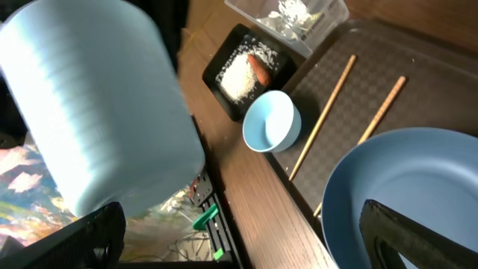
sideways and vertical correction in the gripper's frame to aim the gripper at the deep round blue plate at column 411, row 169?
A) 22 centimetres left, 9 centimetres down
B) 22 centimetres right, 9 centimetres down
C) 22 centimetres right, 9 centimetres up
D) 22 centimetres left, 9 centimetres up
B
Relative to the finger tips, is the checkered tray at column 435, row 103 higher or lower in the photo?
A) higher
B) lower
A
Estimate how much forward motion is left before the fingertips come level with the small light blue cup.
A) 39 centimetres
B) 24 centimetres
A
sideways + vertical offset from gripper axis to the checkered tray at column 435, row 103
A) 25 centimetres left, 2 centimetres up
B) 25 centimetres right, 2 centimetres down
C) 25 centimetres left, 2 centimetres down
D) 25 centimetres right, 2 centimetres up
B
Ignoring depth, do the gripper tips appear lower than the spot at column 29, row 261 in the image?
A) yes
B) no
B
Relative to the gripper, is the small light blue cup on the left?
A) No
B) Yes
A
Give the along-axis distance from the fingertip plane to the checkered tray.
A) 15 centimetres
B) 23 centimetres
B
